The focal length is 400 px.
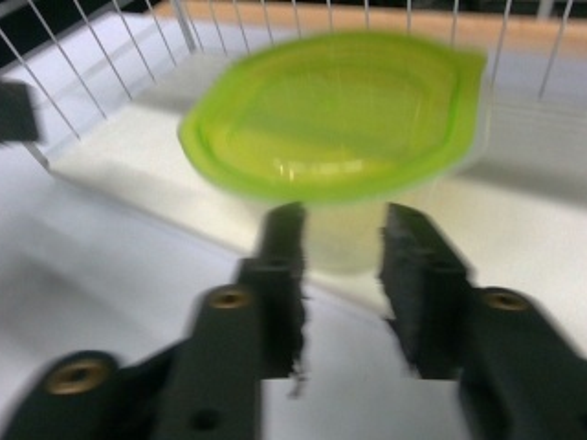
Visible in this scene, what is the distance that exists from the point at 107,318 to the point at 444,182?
0.573 feet

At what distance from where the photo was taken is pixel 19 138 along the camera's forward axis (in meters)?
0.161

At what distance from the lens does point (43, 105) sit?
0.357 meters

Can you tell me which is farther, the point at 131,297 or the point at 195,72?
the point at 195,72

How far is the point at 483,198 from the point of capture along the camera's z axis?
0.586ft

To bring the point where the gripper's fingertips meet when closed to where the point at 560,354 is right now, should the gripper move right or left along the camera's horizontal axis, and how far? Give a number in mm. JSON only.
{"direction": "right", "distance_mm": 28}

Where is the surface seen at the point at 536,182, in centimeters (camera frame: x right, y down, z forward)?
(11.1, -1.7, 17.9)

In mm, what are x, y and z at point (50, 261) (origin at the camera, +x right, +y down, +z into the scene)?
(-136, 23, 225)

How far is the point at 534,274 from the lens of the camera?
0.494ft

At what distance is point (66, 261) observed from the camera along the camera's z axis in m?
0.223

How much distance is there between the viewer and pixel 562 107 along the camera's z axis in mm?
209

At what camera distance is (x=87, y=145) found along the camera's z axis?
27.1 centimetres

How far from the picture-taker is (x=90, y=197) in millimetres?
258

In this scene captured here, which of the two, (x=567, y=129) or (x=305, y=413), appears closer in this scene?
(x=305, y=413)

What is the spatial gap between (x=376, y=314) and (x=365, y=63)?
0.356 ft

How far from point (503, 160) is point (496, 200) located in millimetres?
28

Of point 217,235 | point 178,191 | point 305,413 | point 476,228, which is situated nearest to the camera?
point 305,413

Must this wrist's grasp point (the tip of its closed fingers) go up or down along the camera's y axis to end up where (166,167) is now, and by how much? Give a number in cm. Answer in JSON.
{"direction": "up", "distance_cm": 3.8}

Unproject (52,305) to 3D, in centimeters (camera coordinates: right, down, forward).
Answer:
(-12.2, 4.3, 20.4)

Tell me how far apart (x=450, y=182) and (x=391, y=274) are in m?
0.107

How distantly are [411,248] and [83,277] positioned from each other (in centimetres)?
18.9

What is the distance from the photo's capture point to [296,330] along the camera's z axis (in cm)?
8.3

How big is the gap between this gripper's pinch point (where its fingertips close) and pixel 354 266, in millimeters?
61

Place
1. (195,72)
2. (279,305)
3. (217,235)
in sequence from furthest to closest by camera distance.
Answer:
(195,72) → (217,235) → (279,305)

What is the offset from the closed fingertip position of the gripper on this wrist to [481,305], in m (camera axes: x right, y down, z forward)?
(0.022, 0.009, -0.042)

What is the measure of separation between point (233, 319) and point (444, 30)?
14.16 inches

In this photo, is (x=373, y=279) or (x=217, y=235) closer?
(x=373, y=279)
